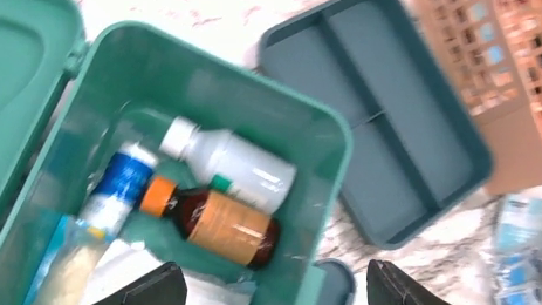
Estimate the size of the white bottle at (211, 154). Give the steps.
Physical size ≈ 9.9 cm
Edge pixels: (166, 132), (286, 192)
Apparent size = √((286 − 166)² + (192 − 132)²) = 134 px
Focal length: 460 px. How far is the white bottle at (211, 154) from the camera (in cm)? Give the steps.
Distance from the camera = focal length × physical size ÷ apparent size = 460 × 9.9 ÷ 134 = 34.0 cm
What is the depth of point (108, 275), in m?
0.280
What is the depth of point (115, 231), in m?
0.324
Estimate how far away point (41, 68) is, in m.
0.251
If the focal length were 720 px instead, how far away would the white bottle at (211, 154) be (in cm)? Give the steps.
Distance from the camera = focal length × physical size ÷ apparent size = 720 × 9.9 ÷ 134 = 53.2 cm
